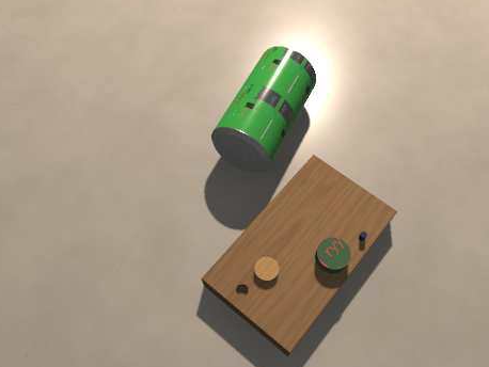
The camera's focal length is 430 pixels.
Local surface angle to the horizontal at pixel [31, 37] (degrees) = 0
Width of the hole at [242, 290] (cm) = 1
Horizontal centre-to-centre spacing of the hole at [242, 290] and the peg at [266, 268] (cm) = 3
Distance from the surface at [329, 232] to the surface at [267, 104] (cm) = 14
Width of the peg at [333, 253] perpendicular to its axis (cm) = 3
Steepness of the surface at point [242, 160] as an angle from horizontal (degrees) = 90
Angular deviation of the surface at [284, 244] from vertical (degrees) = 90
